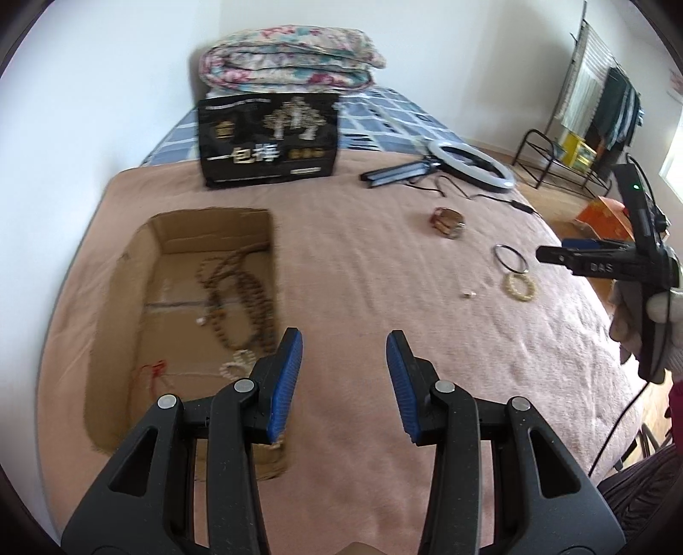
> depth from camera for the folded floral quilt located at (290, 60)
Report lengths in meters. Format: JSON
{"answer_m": 0.767}
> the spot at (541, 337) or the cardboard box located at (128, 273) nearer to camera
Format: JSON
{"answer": "cardboard box located at (128, 273)"}
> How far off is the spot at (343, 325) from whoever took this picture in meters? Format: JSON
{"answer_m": 0.269}
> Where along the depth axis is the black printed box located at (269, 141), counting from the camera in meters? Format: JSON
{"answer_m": 0.372}
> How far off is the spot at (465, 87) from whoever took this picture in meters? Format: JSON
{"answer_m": 1.340}
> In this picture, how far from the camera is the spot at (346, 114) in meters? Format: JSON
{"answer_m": 0.771}
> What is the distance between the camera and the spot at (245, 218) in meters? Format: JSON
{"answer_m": 0.278}
